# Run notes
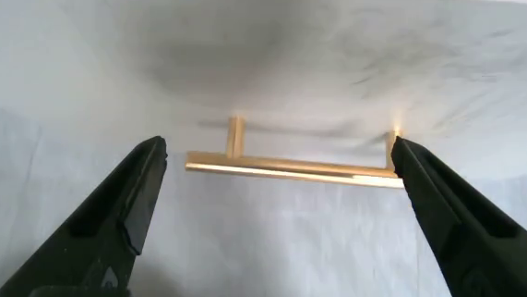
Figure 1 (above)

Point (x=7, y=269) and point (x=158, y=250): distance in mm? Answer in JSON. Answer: {"value_mm": 289}
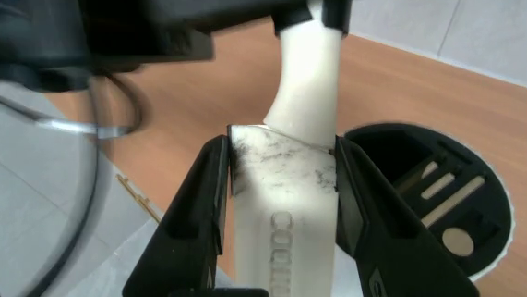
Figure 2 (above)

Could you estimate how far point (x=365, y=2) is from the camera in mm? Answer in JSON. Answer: {"value_mm": 681}
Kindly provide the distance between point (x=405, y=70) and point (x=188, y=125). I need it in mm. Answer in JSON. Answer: {"value_mm": 479}
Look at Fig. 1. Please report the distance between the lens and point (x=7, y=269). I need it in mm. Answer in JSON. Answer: {"value_mm": 578}
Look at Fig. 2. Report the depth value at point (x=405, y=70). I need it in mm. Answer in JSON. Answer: {"value_mm": 659}
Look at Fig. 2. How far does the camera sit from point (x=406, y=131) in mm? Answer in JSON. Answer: {"value_mm": 282}
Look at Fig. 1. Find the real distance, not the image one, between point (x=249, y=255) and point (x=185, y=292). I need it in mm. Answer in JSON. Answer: {"value_mm": 144}
